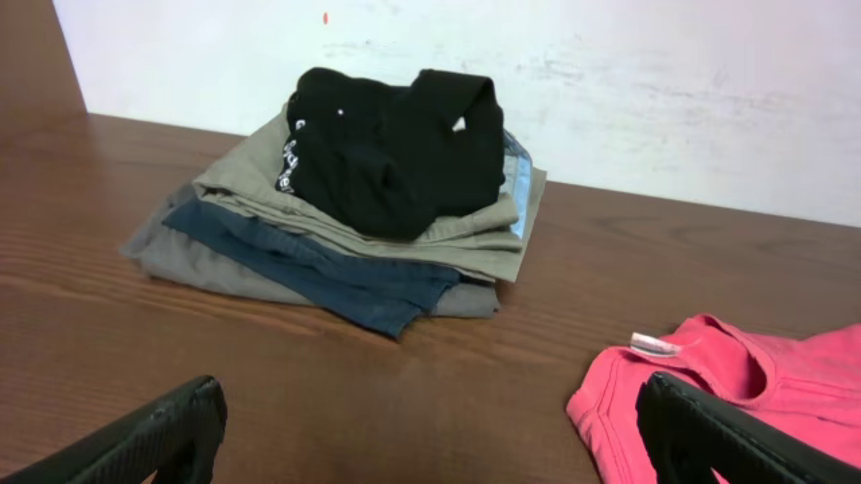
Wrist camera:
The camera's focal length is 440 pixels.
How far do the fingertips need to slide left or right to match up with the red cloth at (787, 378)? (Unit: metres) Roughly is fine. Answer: 0.27 right
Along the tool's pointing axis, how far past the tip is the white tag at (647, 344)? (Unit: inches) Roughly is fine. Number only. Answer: 7
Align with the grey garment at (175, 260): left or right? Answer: left
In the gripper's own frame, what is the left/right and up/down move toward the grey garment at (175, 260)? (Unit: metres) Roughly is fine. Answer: 0.20 left; 0.09 down
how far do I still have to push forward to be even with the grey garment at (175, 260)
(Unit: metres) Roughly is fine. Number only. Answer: 0.23
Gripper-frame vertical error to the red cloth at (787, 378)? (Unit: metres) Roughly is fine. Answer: 0.17 down
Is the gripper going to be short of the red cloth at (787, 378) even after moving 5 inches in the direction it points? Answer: yes
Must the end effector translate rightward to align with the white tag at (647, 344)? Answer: yes
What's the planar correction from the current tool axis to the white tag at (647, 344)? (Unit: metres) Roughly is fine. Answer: 0.16 right; 0.14 down
